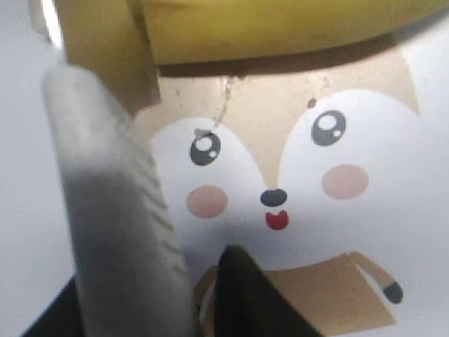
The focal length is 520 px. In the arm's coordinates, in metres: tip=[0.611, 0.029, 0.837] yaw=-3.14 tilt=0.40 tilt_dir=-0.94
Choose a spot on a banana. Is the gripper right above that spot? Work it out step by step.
Banana: pixel (218, 3)
Where the gripper would land: (168, 295)
Error right in the picture ≈ 0.007 m
Error up in the picture ≈ 0.069 m
Picture right, in the arm's axes = (cos(yaw), sin(yaw)) = (cos(-3.14), sin(-3.14)) = (-1.000, -0.002)
Picture up, in the arm's axes = (-sin(yaw), cos(yaw)) = (0.002, -1.000)
Move = error right · picture right + error up · picture up = 0.007 · (-1.000, -0.002) + 0.069 · (0.002, -1.000) = (-0.007, -0.069) m
Goal = tip + move = (0.611, 0.029) + (-0.007, -0.069) = (0.604, -0.040) m
Length of the move = √((-0.007)² + (-0.069)²) = 0.069 m
Lined up (within 0.02 m)? 0.069 ≥ 0.02, so no
